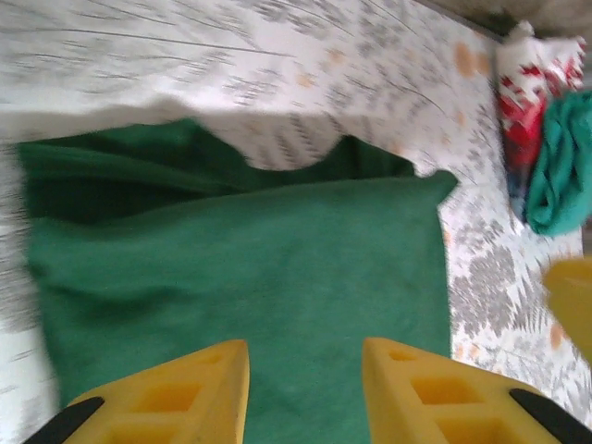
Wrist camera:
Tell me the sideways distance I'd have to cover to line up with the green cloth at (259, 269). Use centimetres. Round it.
left: 2 centimetres

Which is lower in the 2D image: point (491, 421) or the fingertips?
point (491, 421)

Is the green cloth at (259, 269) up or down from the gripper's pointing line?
down

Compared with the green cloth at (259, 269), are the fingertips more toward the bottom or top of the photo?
bottom

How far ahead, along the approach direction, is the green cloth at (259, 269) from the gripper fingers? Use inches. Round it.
3 inches

